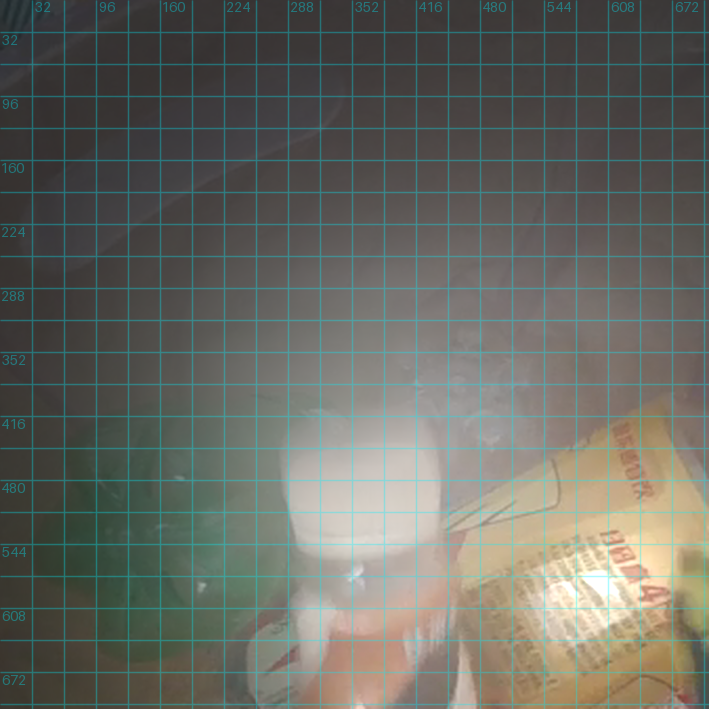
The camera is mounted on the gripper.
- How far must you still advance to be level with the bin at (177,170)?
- Around 132 mm.
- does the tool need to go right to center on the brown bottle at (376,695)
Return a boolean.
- True
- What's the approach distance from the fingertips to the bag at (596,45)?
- Around 125 mm.
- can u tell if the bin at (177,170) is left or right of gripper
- Left.
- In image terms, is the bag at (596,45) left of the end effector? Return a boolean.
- False
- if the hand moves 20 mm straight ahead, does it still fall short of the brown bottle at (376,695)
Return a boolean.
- True
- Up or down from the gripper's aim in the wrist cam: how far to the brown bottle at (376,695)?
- 71 mm down.
